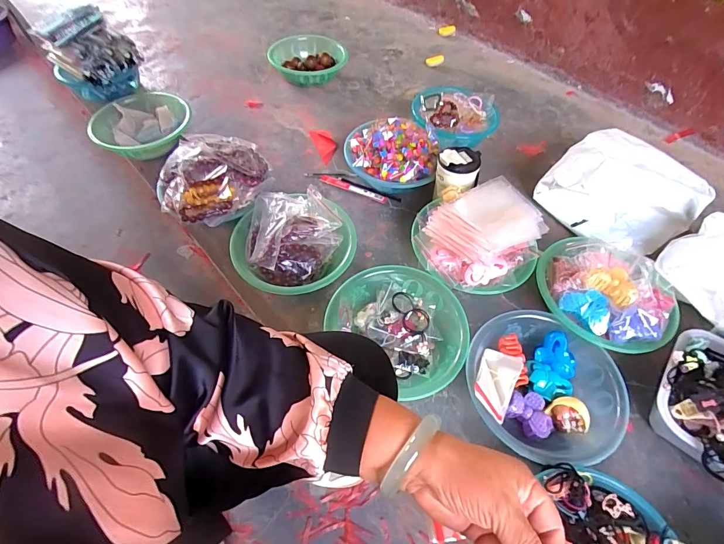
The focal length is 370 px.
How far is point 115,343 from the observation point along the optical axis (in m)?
0.222

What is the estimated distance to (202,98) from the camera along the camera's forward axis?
116.2 cm

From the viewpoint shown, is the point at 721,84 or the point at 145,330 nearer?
the point at 145,330

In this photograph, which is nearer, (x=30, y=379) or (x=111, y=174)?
(x=30, y=379)

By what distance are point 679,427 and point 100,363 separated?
73.0 cm

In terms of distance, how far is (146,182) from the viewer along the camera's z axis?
1213 millimetres

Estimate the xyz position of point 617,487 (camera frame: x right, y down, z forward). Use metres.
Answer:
(0.335, 0.282, 0.489)

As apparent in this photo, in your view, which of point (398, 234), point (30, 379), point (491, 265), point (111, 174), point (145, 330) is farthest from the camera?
point (111, 174)

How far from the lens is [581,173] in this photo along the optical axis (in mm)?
771

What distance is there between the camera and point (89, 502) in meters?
0.205

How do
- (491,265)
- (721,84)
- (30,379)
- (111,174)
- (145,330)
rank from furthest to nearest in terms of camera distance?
(111,174) → (721,84) → (491,265) → (145,330) → (30,379)

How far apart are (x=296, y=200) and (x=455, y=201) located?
0.319m

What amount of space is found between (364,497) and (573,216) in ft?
2.449

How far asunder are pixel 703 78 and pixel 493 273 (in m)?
0.873

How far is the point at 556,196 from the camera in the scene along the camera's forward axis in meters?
0.867

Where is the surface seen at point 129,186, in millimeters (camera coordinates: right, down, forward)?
(-764, -280, 1227)

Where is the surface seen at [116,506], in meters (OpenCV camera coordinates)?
(-0.143, 0.136, 0.217)

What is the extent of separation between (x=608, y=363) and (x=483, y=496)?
473 mm

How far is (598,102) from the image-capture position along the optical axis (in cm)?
115.3

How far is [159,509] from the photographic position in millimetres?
241

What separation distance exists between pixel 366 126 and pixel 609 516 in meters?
0.851

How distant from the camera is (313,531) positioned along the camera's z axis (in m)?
0.672

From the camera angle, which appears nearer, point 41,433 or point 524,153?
point 41,433
